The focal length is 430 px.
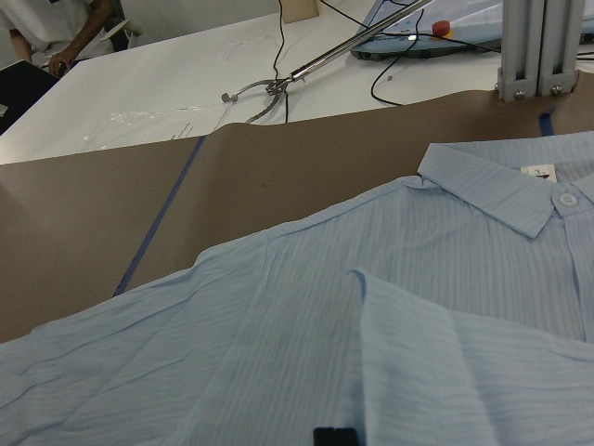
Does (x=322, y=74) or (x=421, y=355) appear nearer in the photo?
(x=421, y=355)

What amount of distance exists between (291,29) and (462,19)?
419mm

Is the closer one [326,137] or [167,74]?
[326,137]

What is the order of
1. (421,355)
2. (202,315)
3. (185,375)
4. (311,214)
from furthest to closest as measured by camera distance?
(311,214), (202,315), (185,375), (421,355)

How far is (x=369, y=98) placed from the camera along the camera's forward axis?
720mm

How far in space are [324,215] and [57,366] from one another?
0.896 ft

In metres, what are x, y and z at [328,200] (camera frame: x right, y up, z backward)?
(0.030, 0.021, -0.423)

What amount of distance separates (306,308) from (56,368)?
0.229 metres

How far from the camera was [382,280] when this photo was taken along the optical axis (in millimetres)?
339

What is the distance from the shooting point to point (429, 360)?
27.1 centimetres

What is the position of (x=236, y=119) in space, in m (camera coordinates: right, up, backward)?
(-0.116, 0.191, -0.804)

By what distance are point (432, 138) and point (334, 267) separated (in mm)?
181

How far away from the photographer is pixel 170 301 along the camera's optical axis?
389mm

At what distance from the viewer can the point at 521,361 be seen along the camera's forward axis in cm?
26.2

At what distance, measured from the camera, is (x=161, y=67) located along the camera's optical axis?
110.4 centimetres

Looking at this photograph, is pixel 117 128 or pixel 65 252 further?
pixel 117 128

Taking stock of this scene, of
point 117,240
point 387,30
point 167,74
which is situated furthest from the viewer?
point 167,74

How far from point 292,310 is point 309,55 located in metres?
0.695

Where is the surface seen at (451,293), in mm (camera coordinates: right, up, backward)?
(112, -52, -315)

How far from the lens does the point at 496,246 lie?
1.087 feet

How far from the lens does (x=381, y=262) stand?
1.153 feet

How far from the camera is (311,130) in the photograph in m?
0.516

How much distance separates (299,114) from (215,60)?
0.391 metres
